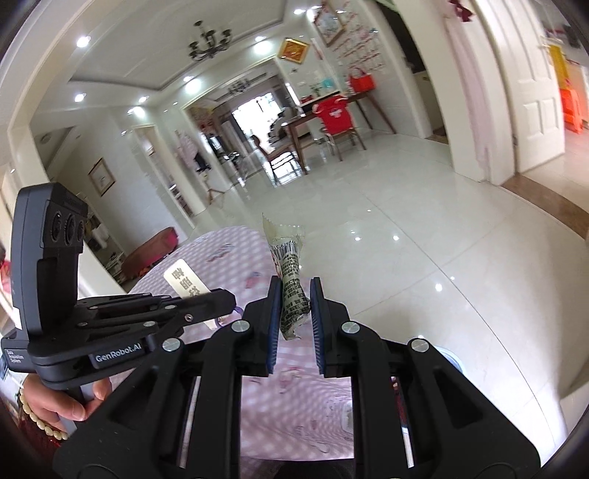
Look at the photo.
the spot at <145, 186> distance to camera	2.57 meters
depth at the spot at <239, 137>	4.74 meters
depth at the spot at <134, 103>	2.57 meters
